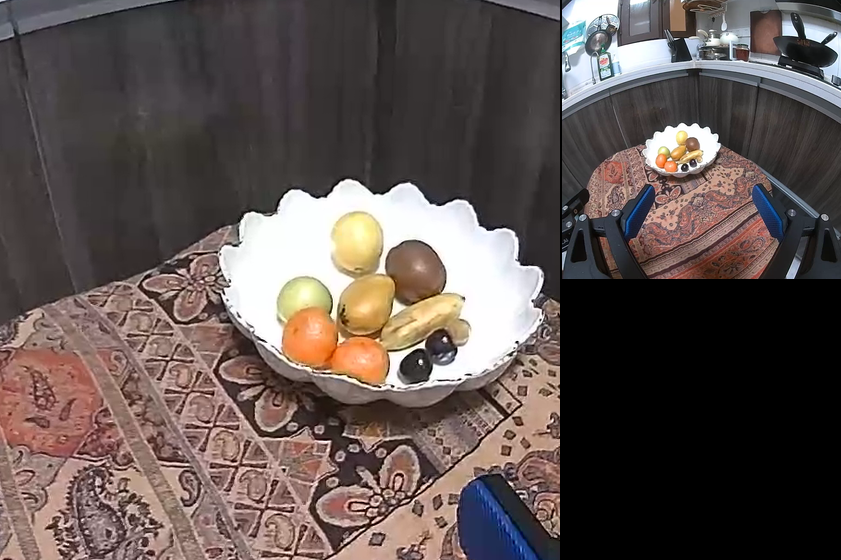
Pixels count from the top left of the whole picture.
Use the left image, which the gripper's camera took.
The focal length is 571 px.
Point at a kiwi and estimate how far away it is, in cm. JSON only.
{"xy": [417, 271], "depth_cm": 49.3}
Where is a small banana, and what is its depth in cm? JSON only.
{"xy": [421, 320], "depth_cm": 46.8}
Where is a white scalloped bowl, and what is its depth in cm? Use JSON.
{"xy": [491, 281], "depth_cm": 49.6}
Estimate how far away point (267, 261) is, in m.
0.536
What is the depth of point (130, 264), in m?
0.657
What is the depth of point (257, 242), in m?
0.537
